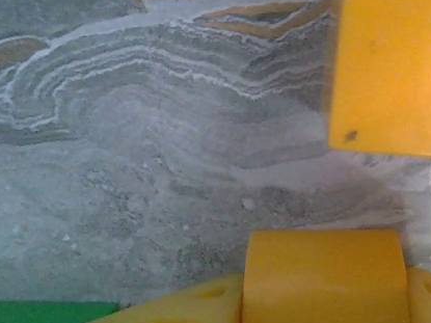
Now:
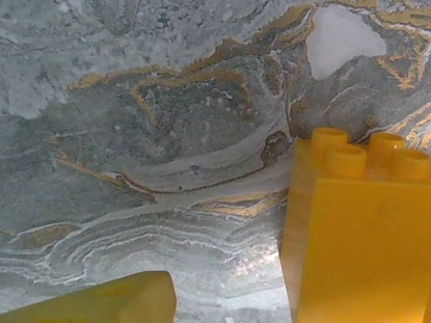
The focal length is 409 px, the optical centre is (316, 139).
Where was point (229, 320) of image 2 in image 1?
[247, 203]
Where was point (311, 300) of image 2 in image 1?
[355, 81]
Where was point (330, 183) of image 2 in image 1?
out of view
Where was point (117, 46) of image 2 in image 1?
out of view
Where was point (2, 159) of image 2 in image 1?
out of view
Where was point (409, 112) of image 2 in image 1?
out of view
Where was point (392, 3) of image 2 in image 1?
out of view
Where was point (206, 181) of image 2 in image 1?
out of view
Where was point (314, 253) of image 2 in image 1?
out of view
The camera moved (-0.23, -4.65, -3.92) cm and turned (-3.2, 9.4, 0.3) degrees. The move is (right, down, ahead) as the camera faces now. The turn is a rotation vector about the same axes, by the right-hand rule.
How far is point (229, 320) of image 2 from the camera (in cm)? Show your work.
Same point in image 1: (247, 203)
Lens distortion: small
Corrected for the turn = (247, 203) rotated by (3.2, -9.4, -0.3) degrees = (176, 182)
Disparity in y = 182 − 320 = -138 px
Pixels from centre = 182 − 139 = 43 px
Depth = (focal length × move down − pixels from centre × move ahead) / disparity = (409 × (-4.65) − 43 × (-3.92)) / (-138) = (-1901.85 − (-168.56)) / (-138) = -1733.29 / (-138) = 12.6 cm
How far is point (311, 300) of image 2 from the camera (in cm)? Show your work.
Same point in image 1: (355, 81)
Lens distortion: small
Corrected for the turn = (355, 81) rotated by (3.2, -9.4, -0.3) degrees = (287, 58)
Disparity in y = 58 − 300 = -242 px
Pixels from centre = 58 − 139 = -81 px
Depth = (focal length × move down − pixels from centre × move ahead) / disparity = (409 × (-4.65) − (-81) × (-3.92)) / (-242) = (-1901.85 − 317.52) / (-242) = -2219.37 / (-242) = 9.2 cm
